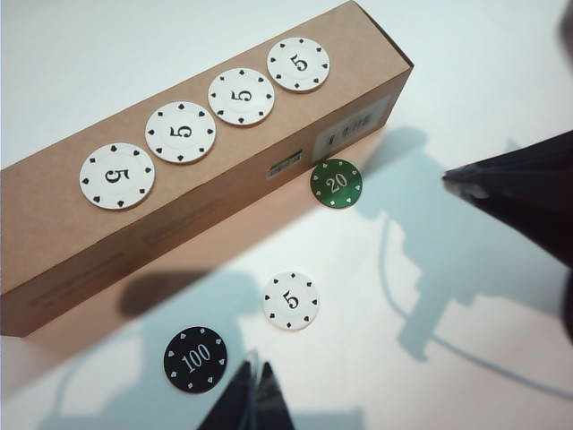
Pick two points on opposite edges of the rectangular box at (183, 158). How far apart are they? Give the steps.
Actual size ≈ 8.9 cm
Endpoints: (148, 98), (219, 220)
Apparent size = sqrt((219 - 148)^2 + (220 - 98)^2) = 141 px
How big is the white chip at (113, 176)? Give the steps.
Actual size ≈ 3.8 cm
Endpoints: (80, 176), (154, 176)
Apparent size = 154 - 80 = 74 px
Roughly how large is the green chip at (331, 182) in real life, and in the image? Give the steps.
Actual size ≈ 3.7 cm
Endpoints: (311, 179), (360, 187)
Apparent size = sqrt((360 - 311)^2 + (187 - 179)^2) = 50 px
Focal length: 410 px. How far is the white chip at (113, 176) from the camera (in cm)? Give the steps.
Distance = focal length * actual size / apparent size = 410 * 3.8 / 74 = 21.1 cm
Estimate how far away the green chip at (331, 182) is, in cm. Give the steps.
Distance = focal length * actual size / apparent size = 410 * 3.7 / 50 = 30.3 cm
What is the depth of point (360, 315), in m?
0.273
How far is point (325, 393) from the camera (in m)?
0.257
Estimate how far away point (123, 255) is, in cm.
24.0
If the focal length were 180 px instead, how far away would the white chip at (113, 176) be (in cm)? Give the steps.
Distance = focal length * actual size / apparent size = 180 * 3.8 / 74 = 9.2 cm
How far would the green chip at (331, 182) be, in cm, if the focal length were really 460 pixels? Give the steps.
Distance = focal length * actual size / apparent size = 460 * 3.7 / 50 = 34.0 cm
